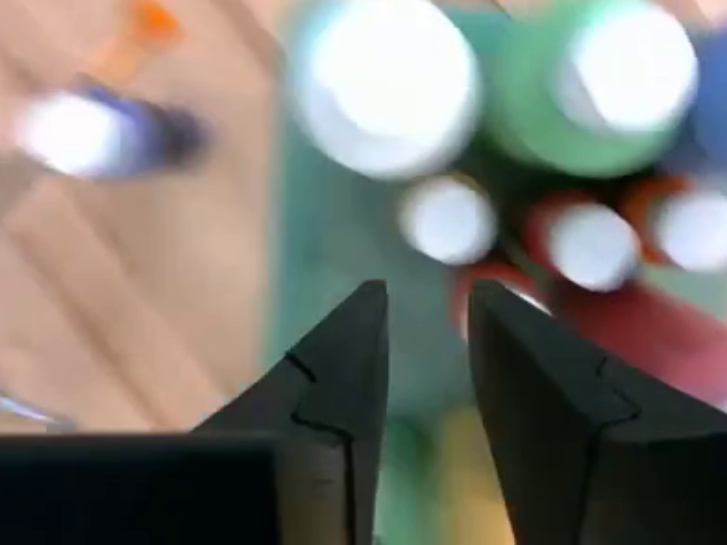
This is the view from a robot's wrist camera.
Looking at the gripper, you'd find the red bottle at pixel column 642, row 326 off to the right in this shot.
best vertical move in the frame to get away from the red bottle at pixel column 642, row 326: up
